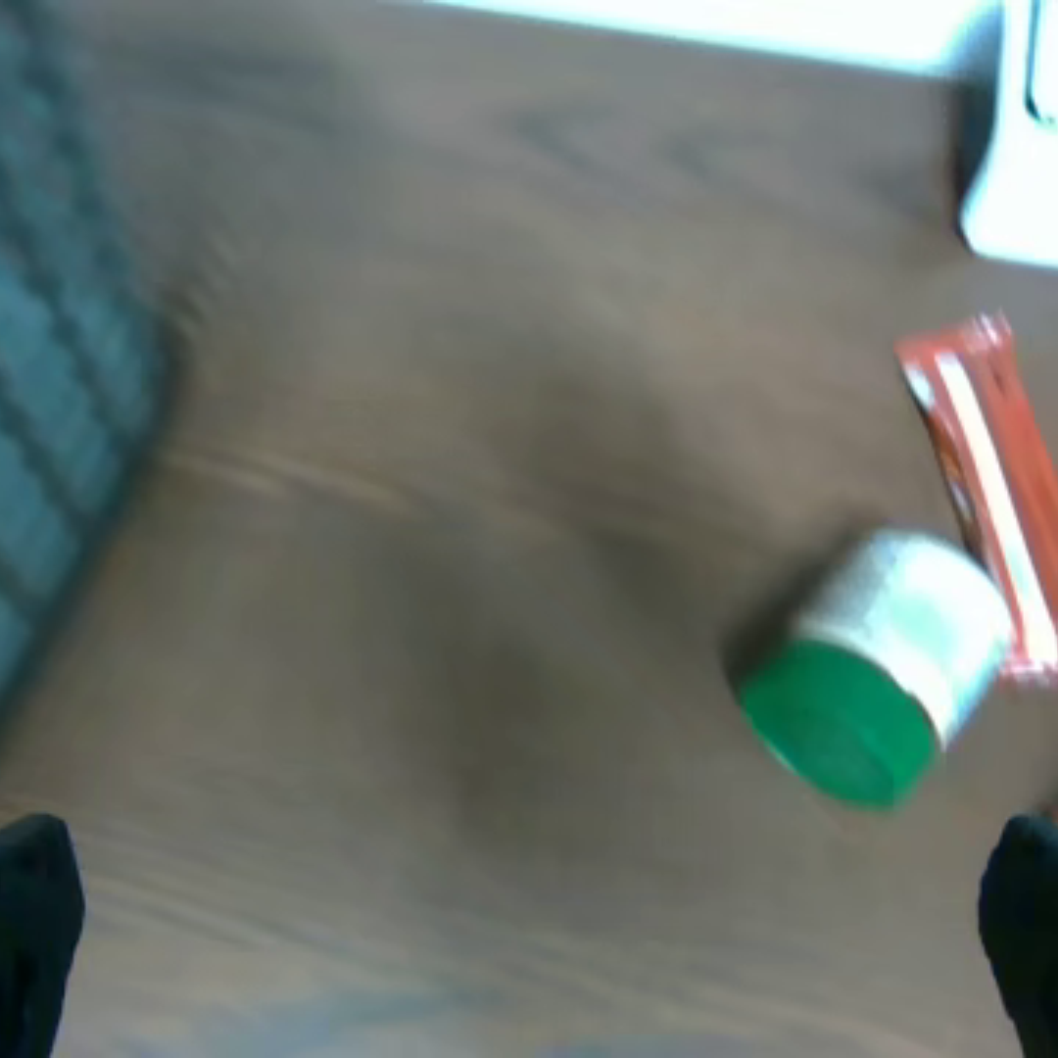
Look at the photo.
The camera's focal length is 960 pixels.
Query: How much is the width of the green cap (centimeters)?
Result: 6.3
